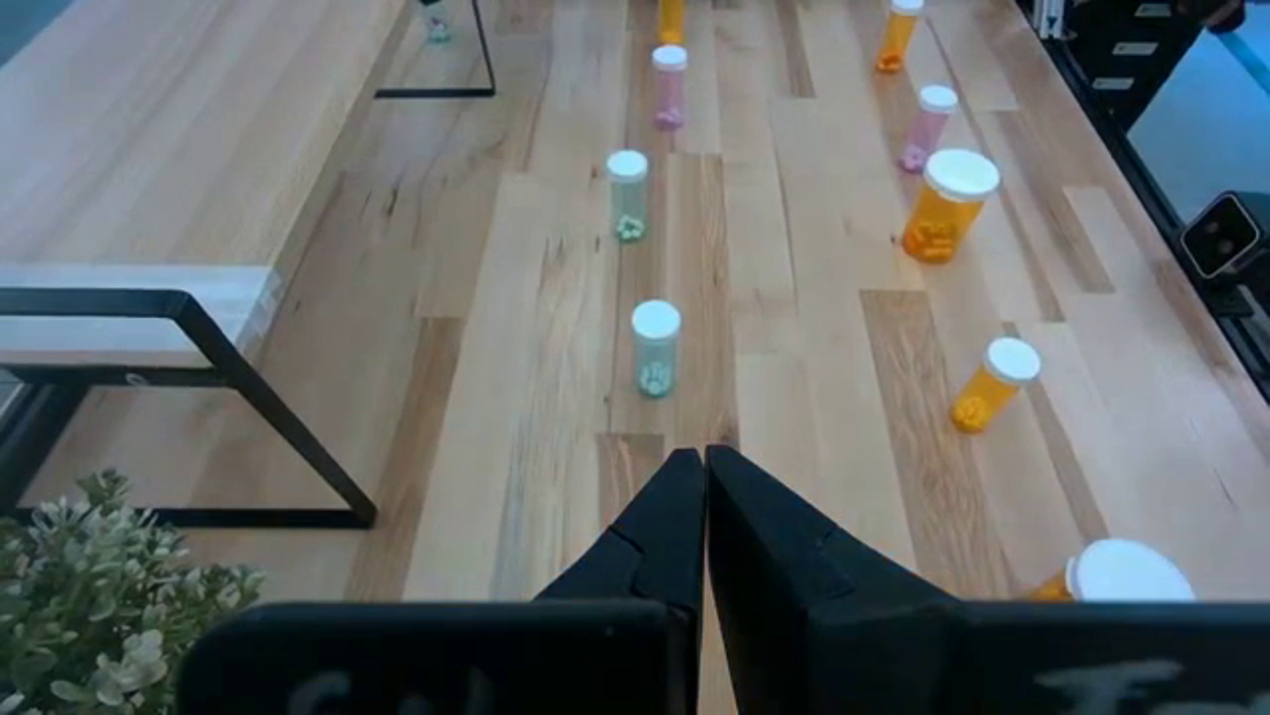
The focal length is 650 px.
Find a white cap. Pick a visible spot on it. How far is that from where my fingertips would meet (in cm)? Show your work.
Where the fingertips would meet: pixel (701, 475), depth ≈ 11.0 cm
White cap: pixel (1118, 572), depth ≈ 26.5 cm
Forward = object depth - fingertip depth = 26.5 - 11.0 = 15.5 cm
Right of the fingertips ≈ 18.9 cm
Down from the fingertips ≈ 6.9 cm
Straight-line distance = √(forward² + right² + down²) = √(15.5² + 18.9² + 6.9²) = 25.4 cm
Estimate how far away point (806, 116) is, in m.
0.56
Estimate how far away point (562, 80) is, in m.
0.59
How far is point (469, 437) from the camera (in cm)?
37.7
